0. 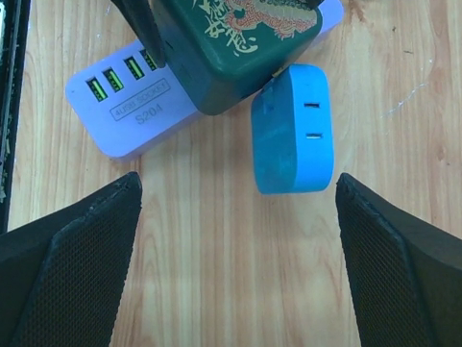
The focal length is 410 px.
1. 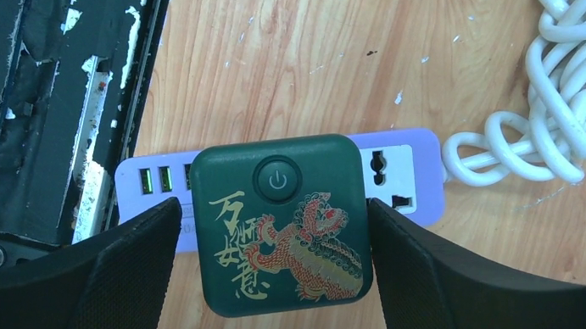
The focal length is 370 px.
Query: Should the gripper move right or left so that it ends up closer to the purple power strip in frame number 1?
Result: left
